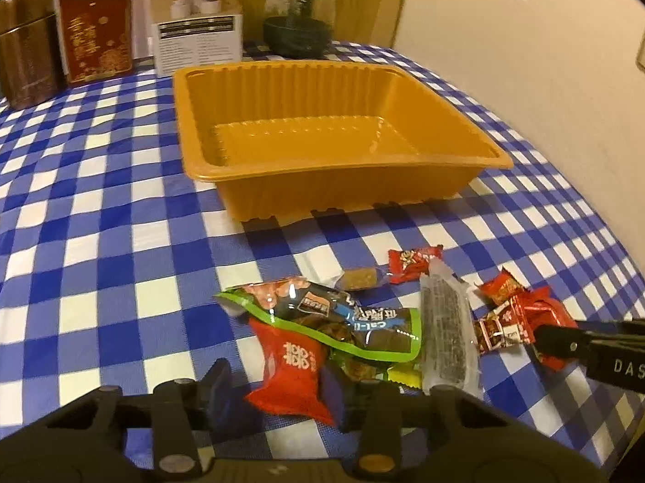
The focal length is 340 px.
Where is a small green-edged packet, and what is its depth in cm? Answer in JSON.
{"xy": [320, 312], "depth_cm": 17.5}
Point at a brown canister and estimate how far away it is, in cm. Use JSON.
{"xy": [35, 44], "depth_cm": 30.6}
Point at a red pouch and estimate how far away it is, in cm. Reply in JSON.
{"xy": [295, 358], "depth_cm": 16.0}
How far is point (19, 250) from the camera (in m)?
0.213
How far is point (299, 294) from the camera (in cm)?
17.7
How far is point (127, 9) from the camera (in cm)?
33.9
